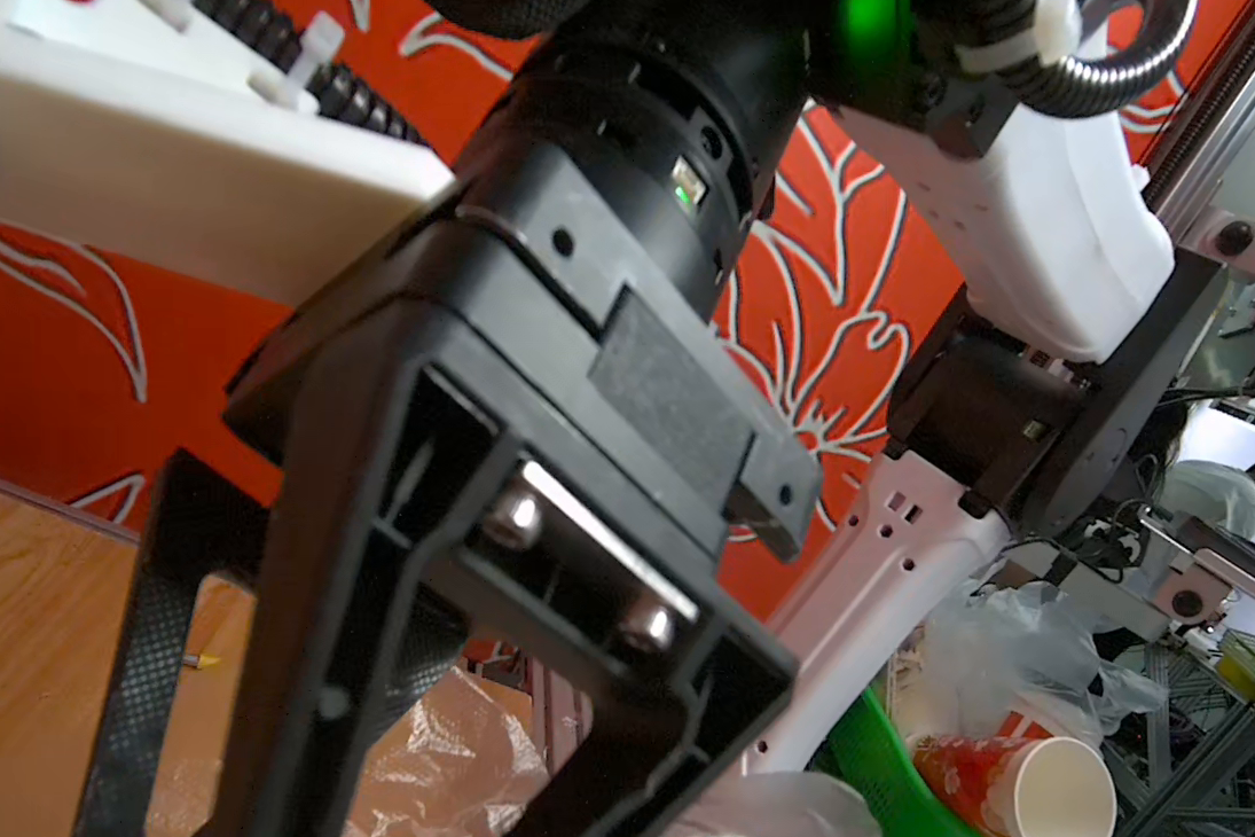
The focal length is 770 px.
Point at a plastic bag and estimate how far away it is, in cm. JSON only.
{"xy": [999, 655], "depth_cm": 71.4}
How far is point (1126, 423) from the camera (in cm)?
36.5
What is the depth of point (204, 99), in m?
0.093
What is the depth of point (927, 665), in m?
0.741
